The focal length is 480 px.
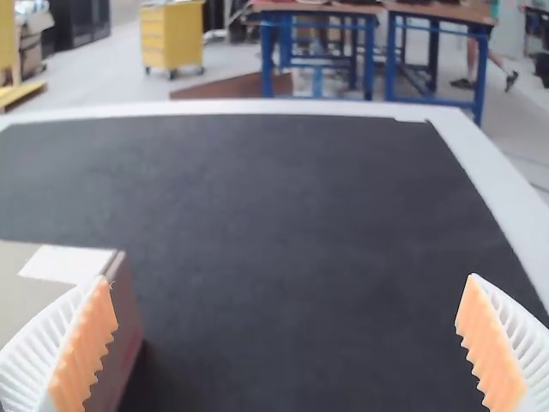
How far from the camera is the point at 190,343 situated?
376 millimetres

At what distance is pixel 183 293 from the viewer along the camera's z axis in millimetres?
435

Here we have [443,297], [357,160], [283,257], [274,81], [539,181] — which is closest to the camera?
[443,297]

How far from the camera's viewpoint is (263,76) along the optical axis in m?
3.144

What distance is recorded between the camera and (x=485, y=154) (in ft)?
2.552

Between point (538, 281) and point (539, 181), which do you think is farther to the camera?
point (539, 181)

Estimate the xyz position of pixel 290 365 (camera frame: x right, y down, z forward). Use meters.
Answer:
(0.007, 0.116, 0.355)

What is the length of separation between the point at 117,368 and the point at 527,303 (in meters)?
0.381

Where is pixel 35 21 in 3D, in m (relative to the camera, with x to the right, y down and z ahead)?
(-3.832, -3.054, 5.783)

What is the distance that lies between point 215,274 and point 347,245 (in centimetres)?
14.8

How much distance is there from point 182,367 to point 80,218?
308mm

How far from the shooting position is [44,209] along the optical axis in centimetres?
58.9

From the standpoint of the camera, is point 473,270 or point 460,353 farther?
point 473,270

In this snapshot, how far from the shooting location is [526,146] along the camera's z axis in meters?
3.309

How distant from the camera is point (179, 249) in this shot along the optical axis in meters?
0.506

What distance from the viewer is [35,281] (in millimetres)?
296

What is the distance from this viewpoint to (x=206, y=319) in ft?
1.323

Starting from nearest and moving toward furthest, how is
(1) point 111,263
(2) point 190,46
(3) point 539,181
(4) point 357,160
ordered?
(1) point 111,263 → (4) point 357,160 → (3) point 539,181 → (2) point 190,46

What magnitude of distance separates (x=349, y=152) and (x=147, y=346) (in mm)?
498

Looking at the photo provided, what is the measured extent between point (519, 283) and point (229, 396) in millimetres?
316

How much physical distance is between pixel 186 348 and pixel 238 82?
10.225 feet

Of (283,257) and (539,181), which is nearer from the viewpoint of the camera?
(283,257)

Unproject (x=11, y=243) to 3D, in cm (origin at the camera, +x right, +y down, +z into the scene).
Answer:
(-23.0, 2.3, 34.1)
